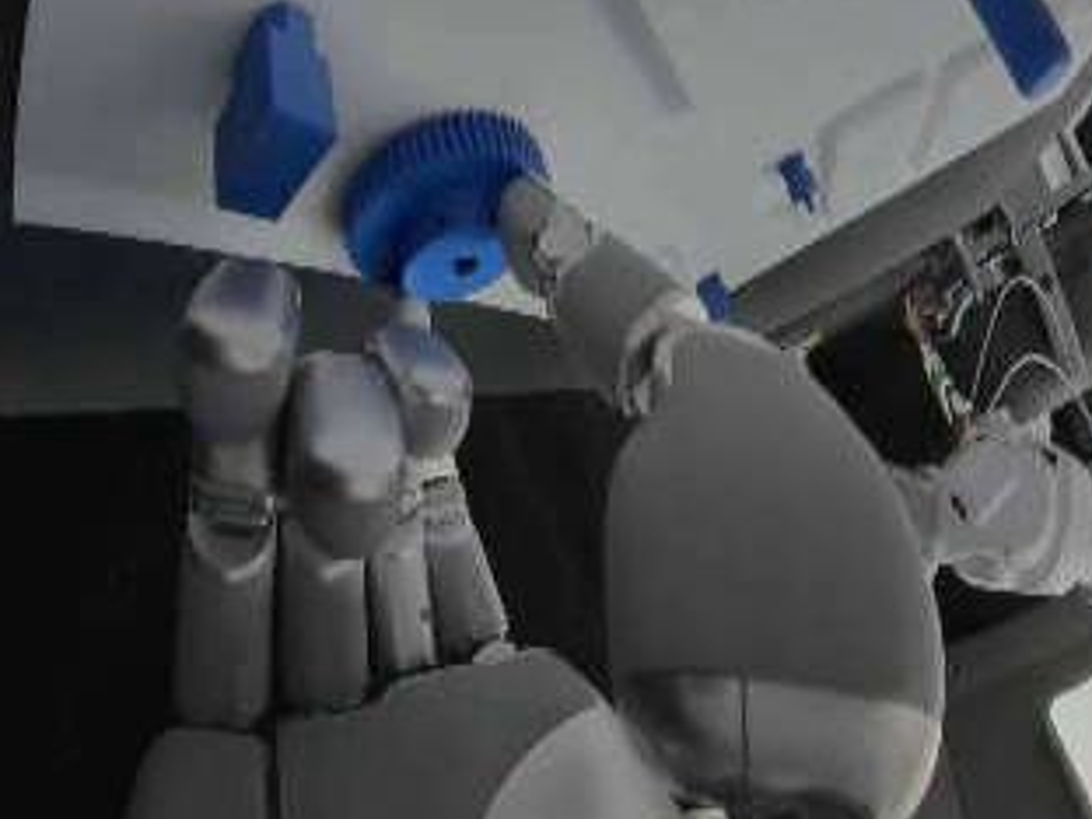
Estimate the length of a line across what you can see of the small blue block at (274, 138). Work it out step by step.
Real size ≈ 3.0 cm
Edge pixels: (274, 5), (274, 218)
Apparent size = 218 − 5 = 213 px
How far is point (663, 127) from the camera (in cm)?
13.6
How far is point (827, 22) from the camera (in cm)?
9.7
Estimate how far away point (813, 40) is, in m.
0.10
